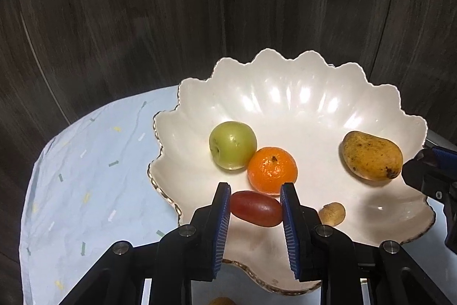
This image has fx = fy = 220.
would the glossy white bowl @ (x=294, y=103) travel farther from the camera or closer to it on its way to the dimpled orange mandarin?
Closer.
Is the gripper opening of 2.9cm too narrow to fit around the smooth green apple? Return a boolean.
True
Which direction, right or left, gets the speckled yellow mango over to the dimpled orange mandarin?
Left.
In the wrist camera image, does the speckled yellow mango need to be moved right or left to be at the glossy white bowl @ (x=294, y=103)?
Left.
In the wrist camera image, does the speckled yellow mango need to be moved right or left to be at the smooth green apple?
Left.
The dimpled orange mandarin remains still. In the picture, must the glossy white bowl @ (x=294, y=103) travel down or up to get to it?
Down.
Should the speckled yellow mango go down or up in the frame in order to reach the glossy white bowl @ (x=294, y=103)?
Up.
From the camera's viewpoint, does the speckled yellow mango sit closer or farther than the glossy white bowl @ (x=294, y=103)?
Closer.
